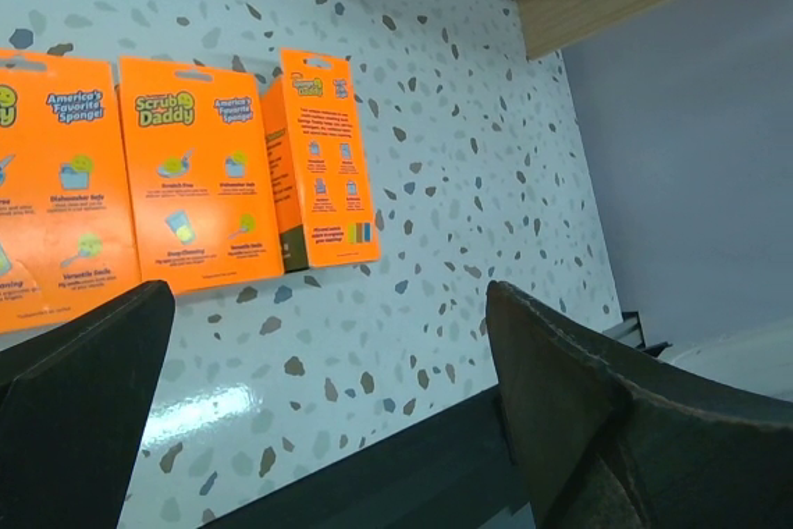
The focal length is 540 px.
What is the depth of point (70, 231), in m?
0.296
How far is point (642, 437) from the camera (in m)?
0.069
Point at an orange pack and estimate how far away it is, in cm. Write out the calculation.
Pixel: (18, 187)
Edge pixels: (6, 51), (32, 324)
Span in pixels = √((32 − 6)² + (324 − 51)²) = 274 px
Actual span ≈ 14.8 cm
Depth = focal length × actual span ÷ span in pixels = 540 × 14.8 ÷ 274 = 29.2 cm
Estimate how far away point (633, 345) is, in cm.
81.3
